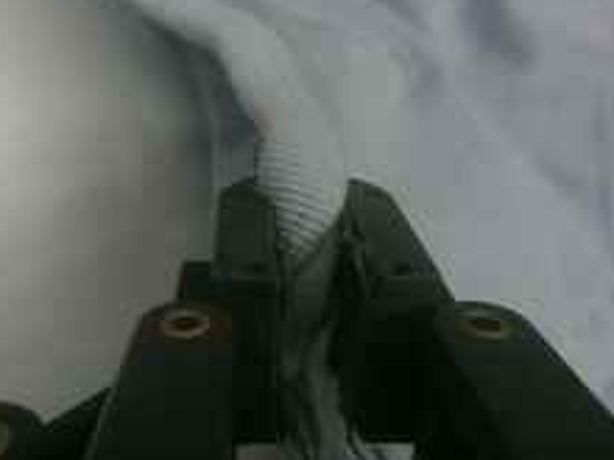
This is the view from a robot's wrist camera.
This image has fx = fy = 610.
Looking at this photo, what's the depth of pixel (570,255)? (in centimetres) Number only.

22

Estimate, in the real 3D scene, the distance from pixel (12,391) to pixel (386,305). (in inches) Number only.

4

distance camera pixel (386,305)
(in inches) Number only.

3

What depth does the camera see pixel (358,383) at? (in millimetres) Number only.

83

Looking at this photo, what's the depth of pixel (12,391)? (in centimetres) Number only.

14

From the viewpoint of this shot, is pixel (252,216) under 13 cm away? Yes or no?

yes

